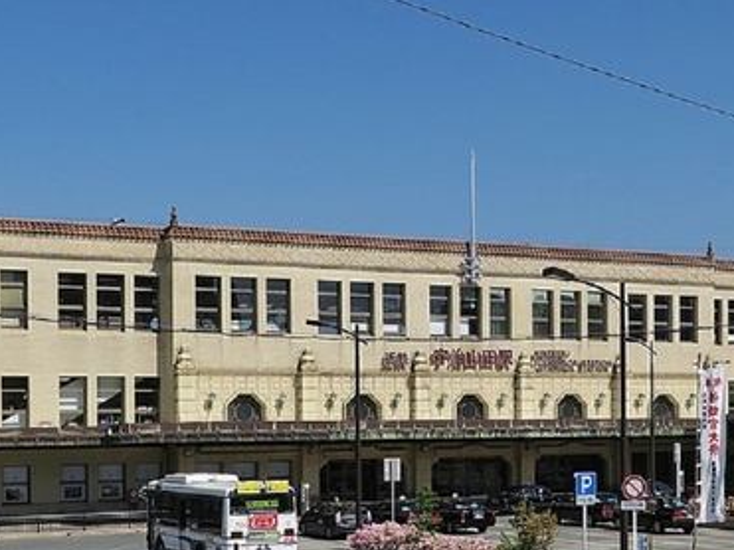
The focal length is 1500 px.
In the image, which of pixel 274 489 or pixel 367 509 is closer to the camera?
pixel 274 489

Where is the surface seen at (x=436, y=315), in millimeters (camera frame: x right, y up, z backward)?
(3293, -1923, -71349)

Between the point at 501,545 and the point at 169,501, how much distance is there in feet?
38.8

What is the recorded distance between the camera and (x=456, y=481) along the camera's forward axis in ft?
237

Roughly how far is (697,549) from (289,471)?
24.8 meters

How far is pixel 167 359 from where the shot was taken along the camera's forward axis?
65578 mm

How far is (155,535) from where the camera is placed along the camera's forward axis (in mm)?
47568

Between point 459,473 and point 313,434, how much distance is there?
1041 cm

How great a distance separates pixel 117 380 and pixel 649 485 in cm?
2410

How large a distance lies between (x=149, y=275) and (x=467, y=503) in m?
19.2

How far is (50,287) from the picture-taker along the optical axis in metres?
64.5

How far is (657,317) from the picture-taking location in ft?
249

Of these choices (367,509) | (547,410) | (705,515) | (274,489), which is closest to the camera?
(705,515)

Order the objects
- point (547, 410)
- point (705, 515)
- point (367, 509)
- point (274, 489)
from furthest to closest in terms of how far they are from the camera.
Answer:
point (547, 410), point (367, 509), point (274, 489), point (705, 515)

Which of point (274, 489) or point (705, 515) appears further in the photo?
point (274, 489)

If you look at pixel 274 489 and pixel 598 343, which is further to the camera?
pixel 598 343

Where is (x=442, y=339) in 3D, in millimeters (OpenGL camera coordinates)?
(3542, -3024, -70693)

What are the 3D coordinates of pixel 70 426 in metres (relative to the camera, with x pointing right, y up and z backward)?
(-12.17, -6.27, -63.18)

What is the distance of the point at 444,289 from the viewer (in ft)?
235

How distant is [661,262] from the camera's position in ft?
248

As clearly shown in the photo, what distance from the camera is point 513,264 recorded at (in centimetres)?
7274

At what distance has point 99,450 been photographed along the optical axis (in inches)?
2533

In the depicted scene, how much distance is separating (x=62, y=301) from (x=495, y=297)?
67.4 ft
